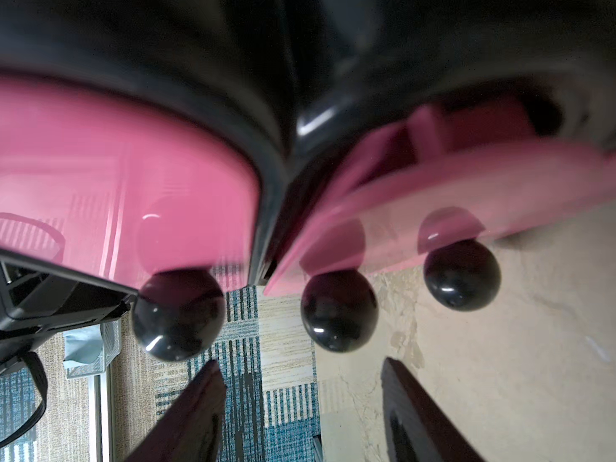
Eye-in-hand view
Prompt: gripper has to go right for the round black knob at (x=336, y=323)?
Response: yes

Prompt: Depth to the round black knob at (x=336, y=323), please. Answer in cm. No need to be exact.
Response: 12 cm

